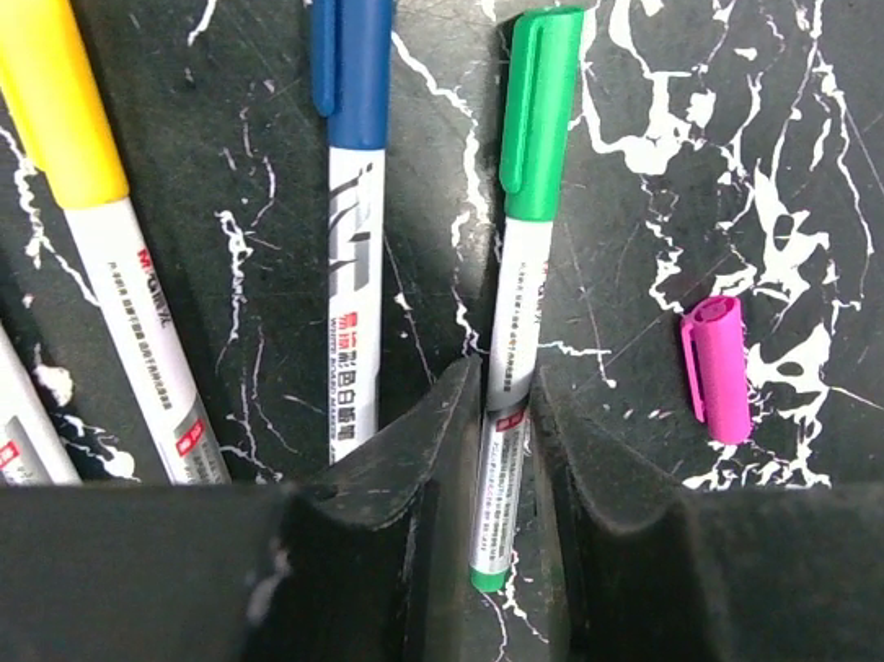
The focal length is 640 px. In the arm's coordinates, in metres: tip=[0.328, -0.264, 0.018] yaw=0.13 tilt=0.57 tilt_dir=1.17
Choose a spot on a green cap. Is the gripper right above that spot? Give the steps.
Green cap: at (545, 44)
Going straight down, the gripper lands at: (502, 374)
Gap right in the picture ≈ 0.006 m
Gap up in the picture ≈ 0.072 m
Picture right, in the arm's axes = (cos(yaw), sin(yaw)) = (cos(0.13), sin(0.13)) = (0.992, 0.130)
Picture up, in the arm's axes = (-sin(yaw), cos(yaw)) = (-0.130, 0.992)
Move = gap right · picture right + gap up · picture up = 0.006 · (0.992, 0.130) + 0.072 · (-0.130, 0.992) = (-0.003, 0.072) m
Target = tip + move = (0.328, -0.264) + (-0.003, 0.072) = (0.325, -0.192) m
Length of the move = √((-0.003)² + 0.072²) = 0.072 m
Lined up (within 0.02 m)? 0.072 ≥ 0.02, so no
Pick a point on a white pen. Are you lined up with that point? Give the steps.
White pen: at (49, 85)
Going straight down, the gripper lands at: (502, 374)
Gap right in the picture ≈ -0.075 m
Gap up in the picture ≈ 0.067 m
Picture right, in the arm's axes = (cos(yaw), sin(yaw)) = (cos(0.13), sin(0.13)) = (0.992, 0.130)
Picture up, in the arm's axes = (-sin(yaw), cos(yaw)) = (-0.130, 0.992)
Move = gap right · picture right + gap up · picture up = -0.075 · (0.992, 0.130) + 0.067 · (-0.130, 0.992) = (-0.083, 0.057) m
Target = tip + move = (0.328, -0.264) + (-0.083, 0.057) = (0.245, -0.207) m
Length of the move = √((-0.083)² + 0.057²) = 0.101 m
Lined up (within 0.02 m)? 0.101 ≥ 0.02, so no
